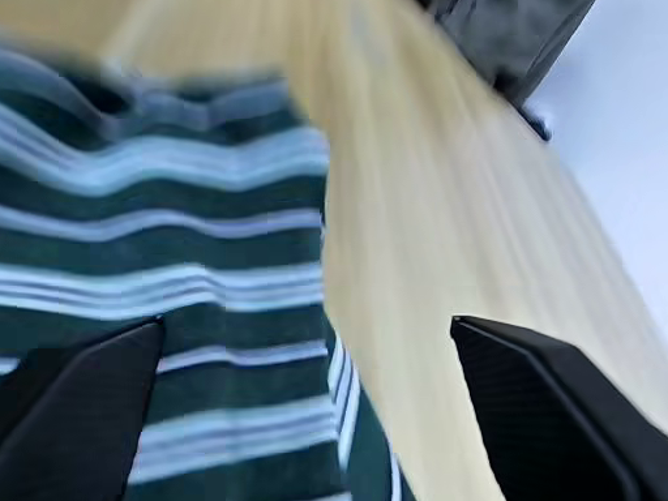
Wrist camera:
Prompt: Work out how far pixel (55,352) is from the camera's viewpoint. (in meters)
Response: Close to 0.064 m.

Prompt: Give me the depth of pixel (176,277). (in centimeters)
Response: It's about 13.7 cm away.

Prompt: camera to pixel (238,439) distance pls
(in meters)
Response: 0.120 m or so.

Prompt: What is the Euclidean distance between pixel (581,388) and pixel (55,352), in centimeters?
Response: Straight line: 8.6 cm.

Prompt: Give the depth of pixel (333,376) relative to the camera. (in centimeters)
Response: Roughly 15.8 cm.

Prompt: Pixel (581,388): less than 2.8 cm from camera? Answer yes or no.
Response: no

